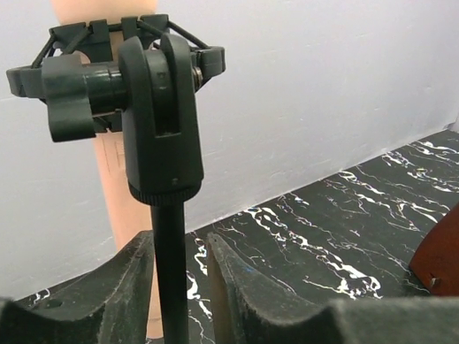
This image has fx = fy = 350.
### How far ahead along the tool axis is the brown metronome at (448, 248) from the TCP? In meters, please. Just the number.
0.121

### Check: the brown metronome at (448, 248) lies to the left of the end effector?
Nope

